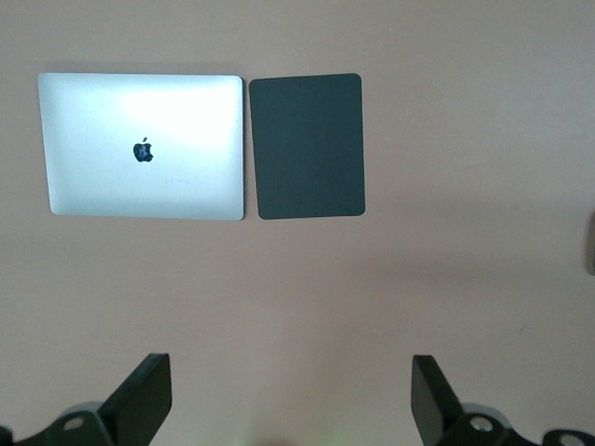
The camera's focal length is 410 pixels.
point x=105, y=30 depth value	59.8cm
point x=307, y=414 depth	69.2cm
depth to point x=244, y=355	67.9cm
point x=11, y=428 camera depth	73.3cm
point x=552, y=22 observed depth	55.4cm
point x=331, y=218 depth value	62.7cm
